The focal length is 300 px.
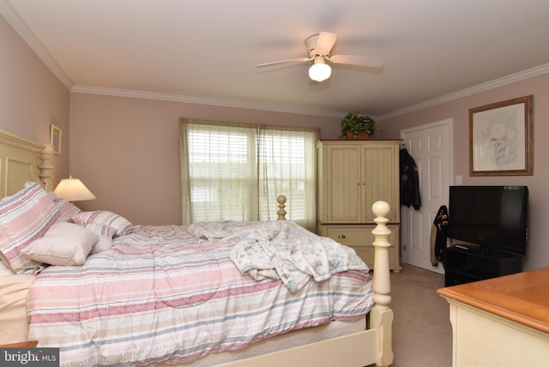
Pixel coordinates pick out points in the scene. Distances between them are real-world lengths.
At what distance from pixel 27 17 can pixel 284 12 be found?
5.97ft

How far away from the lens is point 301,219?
4.42 m

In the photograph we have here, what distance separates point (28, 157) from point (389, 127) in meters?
4.64

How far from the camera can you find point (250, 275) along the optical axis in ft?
5.16

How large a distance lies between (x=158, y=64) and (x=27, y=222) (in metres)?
1.93

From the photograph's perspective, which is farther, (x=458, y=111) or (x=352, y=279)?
(x=458, y=111)

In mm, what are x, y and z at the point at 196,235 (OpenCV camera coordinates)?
(-636, 420, 2406)

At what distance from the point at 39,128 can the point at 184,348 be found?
7.89ft

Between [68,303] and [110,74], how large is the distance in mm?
2612

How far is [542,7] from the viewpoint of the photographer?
6.39 ft

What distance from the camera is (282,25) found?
2186 mm

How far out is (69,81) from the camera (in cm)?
328

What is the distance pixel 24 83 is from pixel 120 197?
5.45ft

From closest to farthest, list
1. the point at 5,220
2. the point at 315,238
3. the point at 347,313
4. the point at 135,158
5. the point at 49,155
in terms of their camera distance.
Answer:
the point at 5,220 → the point at 347,313 → the point at 315,238 → the point at 49,155 → the point at 135,158

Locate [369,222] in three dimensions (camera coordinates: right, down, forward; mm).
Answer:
(1315, 542, 4121)

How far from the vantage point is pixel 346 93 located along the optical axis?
379 centimetres

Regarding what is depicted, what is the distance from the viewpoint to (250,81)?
3.35 meters

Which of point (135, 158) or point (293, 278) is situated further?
point (135, 158)

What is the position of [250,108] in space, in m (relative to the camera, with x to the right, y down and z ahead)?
(-0.35, -1.08, 4.27)

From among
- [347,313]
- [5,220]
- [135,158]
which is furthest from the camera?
[135,158]

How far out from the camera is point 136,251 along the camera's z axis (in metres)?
1.76

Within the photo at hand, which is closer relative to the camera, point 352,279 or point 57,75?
point 352,279

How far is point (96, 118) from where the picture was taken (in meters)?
3.58
